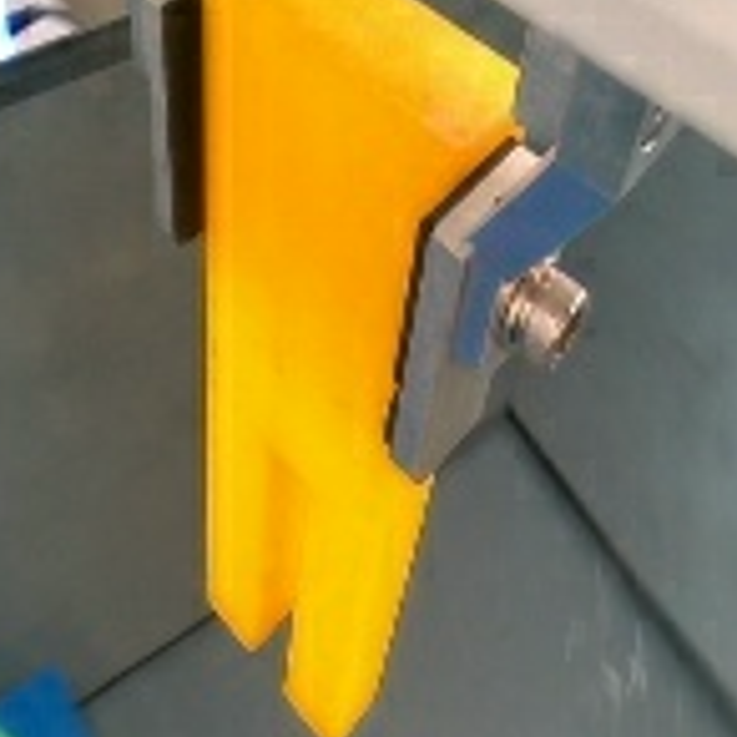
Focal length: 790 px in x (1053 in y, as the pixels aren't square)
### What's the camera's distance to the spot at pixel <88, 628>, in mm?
Around 364 mm.

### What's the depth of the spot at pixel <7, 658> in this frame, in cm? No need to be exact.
Around 34 cm.

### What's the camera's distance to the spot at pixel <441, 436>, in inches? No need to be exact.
Around 5 in.

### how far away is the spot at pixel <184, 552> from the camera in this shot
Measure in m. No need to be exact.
Around 0.39 m.

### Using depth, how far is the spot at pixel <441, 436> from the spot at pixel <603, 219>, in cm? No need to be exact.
Around 39 cm.

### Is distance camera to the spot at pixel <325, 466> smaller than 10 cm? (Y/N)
N.

